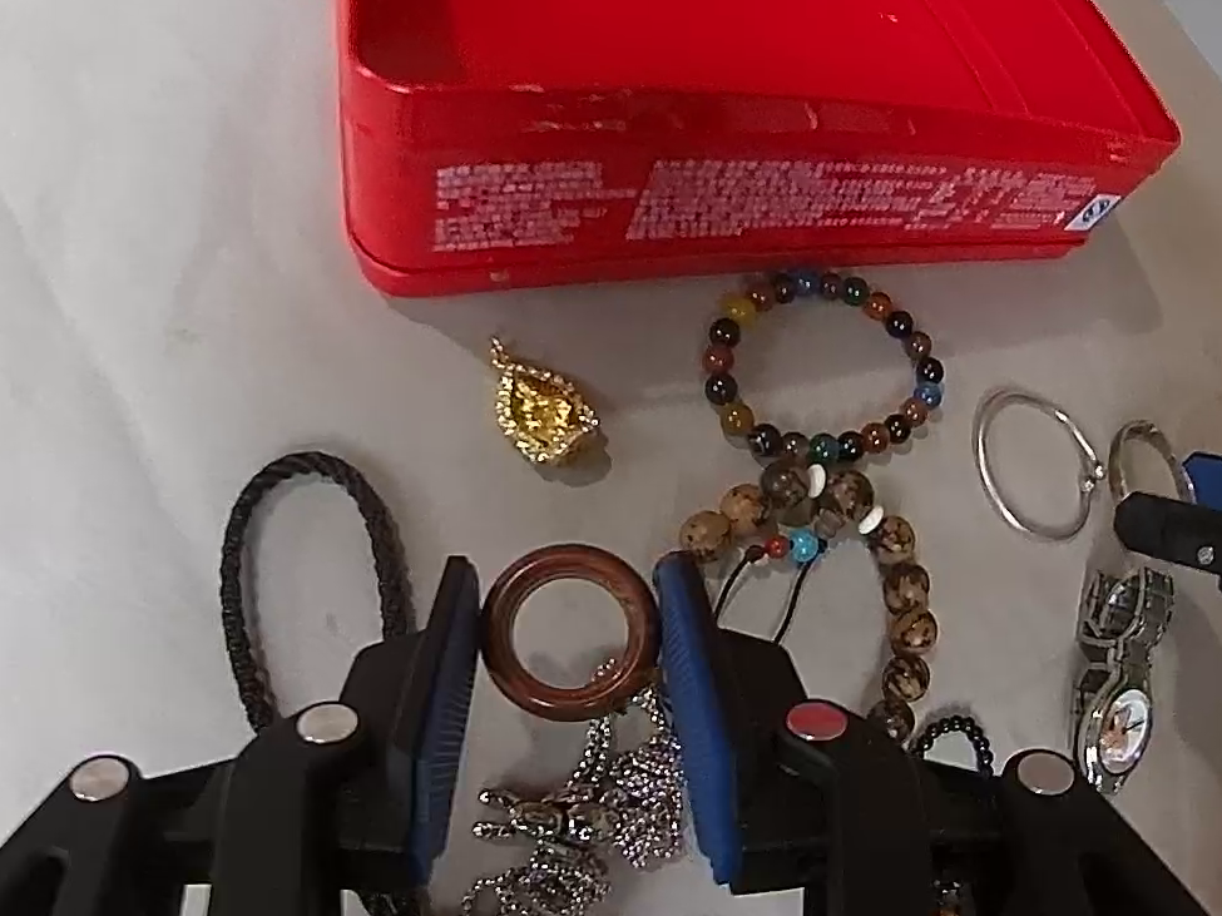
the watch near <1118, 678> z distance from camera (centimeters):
16
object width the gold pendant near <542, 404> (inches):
1
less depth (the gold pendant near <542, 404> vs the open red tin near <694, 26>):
gold pendant
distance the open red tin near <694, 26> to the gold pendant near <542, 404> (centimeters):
16
